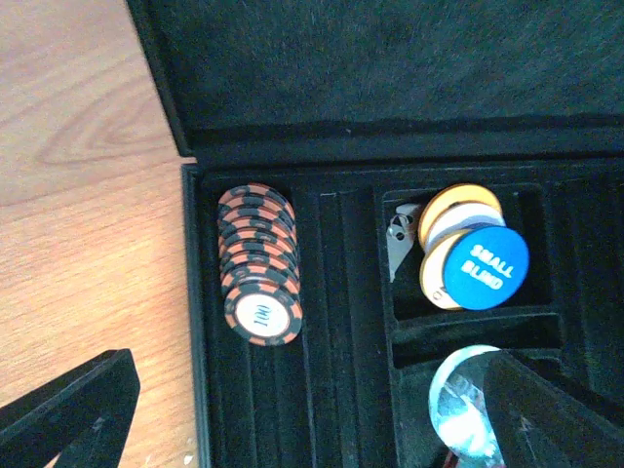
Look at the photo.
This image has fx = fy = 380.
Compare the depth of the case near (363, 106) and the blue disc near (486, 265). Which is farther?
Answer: the blue disc
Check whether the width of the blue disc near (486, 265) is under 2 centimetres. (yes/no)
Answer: no
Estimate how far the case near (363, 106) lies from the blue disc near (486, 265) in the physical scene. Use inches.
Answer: about 4.2 inches
